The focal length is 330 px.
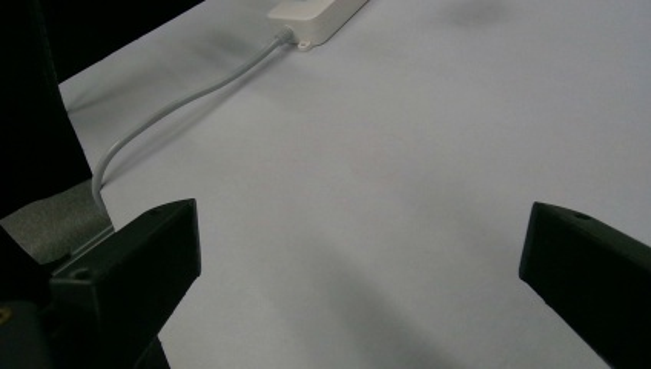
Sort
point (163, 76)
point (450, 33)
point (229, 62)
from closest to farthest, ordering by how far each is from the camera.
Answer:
point (450, 33)
point (229, 62)
point (163, 76)

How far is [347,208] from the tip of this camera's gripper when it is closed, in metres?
0.09

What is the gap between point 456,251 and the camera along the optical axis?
164 millimetres

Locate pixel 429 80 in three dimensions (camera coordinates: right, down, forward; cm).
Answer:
(7.8, -7.7, 24.9)

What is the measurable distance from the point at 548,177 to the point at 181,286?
0.587ft

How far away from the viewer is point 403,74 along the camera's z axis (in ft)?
0.86

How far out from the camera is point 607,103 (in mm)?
189

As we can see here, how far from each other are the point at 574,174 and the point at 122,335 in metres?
0.20

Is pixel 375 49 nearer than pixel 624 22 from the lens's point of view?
No

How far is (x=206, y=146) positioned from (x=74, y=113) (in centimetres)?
25.4

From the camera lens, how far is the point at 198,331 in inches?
7.09

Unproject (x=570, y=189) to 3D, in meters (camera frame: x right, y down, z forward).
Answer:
(0.123, 0.003, 0.165)

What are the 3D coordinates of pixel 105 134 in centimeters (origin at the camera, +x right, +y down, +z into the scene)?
(-23.1, -5.2, 34.9)

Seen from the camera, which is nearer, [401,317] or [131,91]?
[401,317]

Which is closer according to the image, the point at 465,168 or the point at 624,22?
the point at 465,168

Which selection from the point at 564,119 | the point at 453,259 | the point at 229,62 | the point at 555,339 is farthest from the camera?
the point at 229,62

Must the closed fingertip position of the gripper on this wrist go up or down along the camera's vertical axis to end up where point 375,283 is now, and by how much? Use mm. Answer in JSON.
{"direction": "down", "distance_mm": 43}

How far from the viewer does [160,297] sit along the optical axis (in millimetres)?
75

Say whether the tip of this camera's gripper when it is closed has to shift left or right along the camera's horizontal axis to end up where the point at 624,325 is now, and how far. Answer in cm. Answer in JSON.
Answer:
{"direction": "right", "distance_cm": 4.7}

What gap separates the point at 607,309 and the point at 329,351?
117mm

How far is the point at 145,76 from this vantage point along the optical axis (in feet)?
1.35

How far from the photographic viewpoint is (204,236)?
0.724 feet

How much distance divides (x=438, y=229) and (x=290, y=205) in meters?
0.09

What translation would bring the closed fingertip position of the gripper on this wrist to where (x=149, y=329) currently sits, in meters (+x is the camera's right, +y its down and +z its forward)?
(-0.046, 0.025, -0.041)

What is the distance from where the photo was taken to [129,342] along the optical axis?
65mm

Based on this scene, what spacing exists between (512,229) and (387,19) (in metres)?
0.24

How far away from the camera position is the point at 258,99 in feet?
0.99
